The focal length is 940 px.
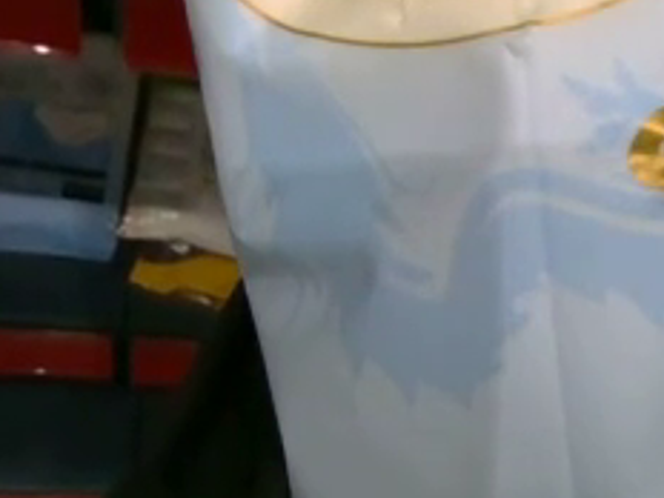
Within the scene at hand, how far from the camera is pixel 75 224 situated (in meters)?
0.744

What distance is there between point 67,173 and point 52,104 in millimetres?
58

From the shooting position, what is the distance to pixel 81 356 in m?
0.758

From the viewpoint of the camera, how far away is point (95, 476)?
1063mm

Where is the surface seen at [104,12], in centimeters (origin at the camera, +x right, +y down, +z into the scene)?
(-9.0, -9.4, 39.4)

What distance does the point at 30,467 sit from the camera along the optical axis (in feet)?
3.469

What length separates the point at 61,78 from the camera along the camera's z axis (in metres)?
0.772

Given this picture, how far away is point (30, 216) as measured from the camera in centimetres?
73.7

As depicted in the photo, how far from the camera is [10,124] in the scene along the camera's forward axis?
0.752 meters

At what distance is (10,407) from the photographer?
1069mm

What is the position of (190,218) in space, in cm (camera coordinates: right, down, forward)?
(-10.8, -2.2, 75.0)

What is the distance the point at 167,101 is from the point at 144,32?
411 mm

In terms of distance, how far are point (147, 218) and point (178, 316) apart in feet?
0.261

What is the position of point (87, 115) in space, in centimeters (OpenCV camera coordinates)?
(-18.8, -10.2, 76.7)

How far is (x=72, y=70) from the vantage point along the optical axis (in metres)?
0.777
